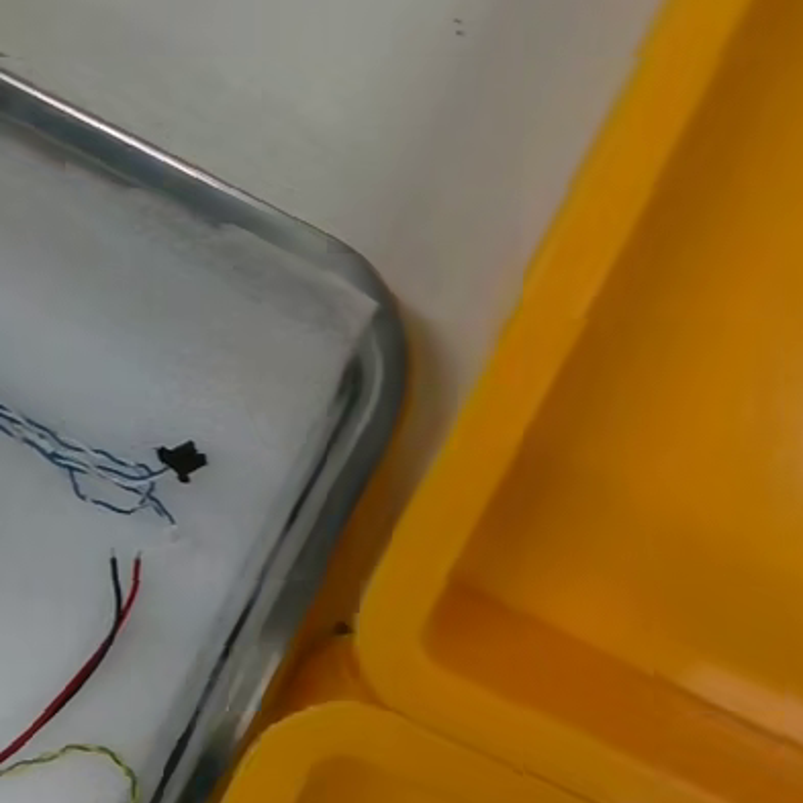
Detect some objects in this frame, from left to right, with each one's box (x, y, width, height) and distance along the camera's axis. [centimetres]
- blue and white wire: [0, 403, 176, 122], 24.7 cm
- red and black wire: [0, 556, 143, 210], 25.3 cm

